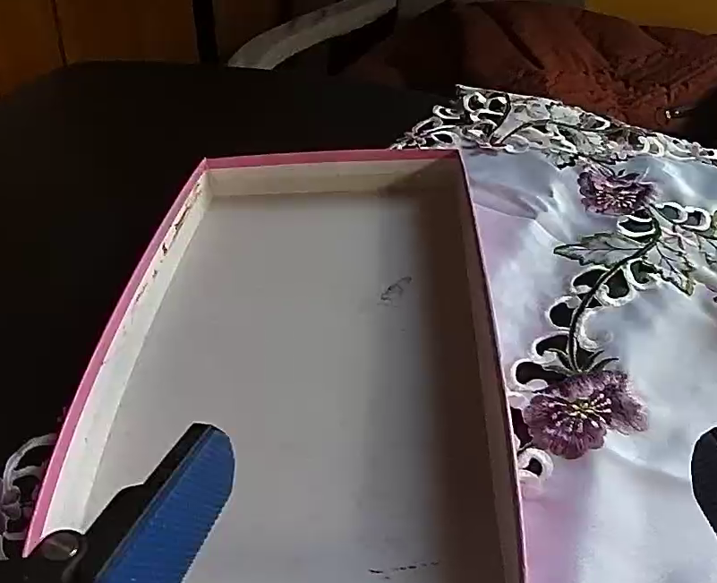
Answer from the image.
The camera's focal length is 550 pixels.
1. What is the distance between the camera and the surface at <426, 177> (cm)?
The camera is 37.3cm from the surface at <426, 177>.
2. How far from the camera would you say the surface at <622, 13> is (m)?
Maybe 0.777m.
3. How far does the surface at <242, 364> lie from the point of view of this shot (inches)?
Close to 10.8in.
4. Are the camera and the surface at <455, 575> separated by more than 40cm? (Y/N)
N.
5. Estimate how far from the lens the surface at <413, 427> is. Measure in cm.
It's 23.8cm away.
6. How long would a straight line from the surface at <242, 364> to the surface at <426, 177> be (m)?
They're about 0.184m apart.
